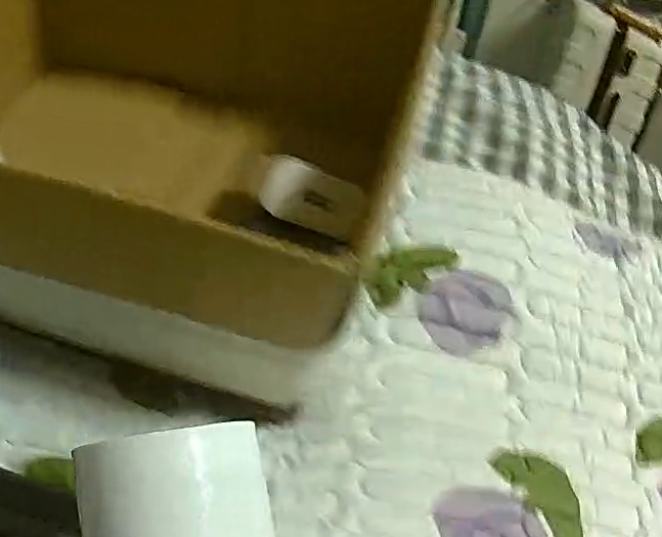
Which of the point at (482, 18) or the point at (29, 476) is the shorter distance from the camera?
Going with the point at (29, 476).
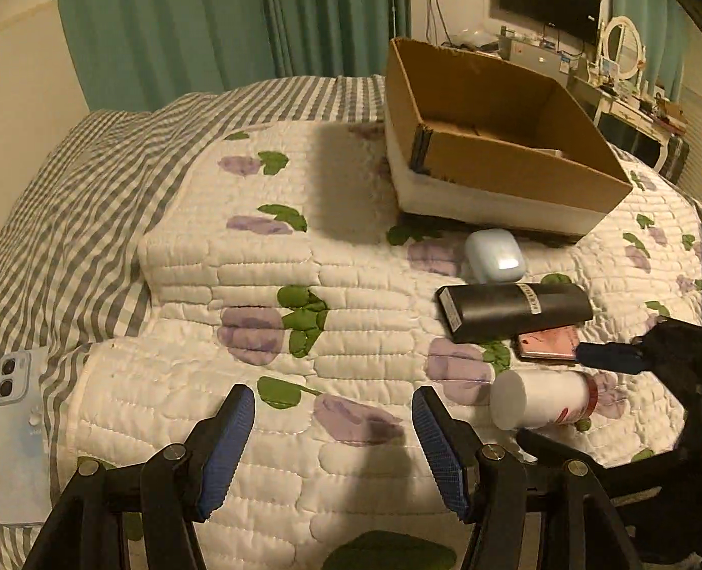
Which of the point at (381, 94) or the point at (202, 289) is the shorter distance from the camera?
Going with the point at (202, 289).
